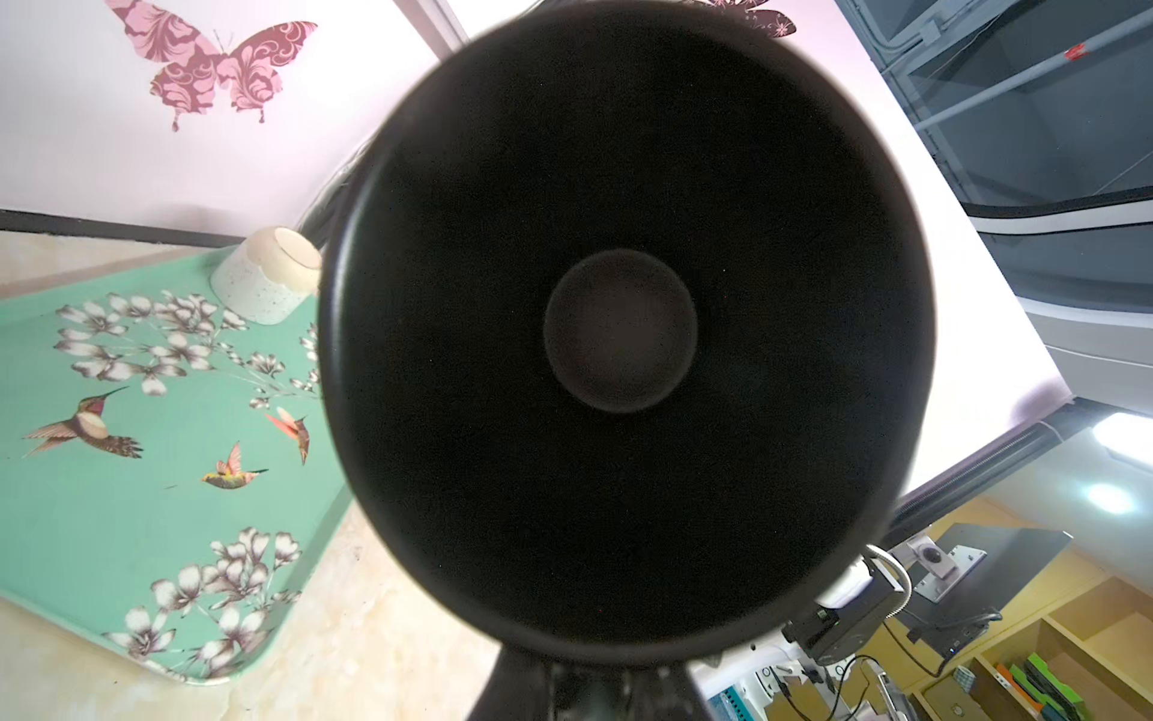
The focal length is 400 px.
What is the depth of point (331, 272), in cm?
6.5
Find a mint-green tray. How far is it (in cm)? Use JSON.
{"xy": [166, 564], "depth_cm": 30.8}
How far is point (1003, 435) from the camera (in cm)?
70.6
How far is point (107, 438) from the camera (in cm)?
32.2
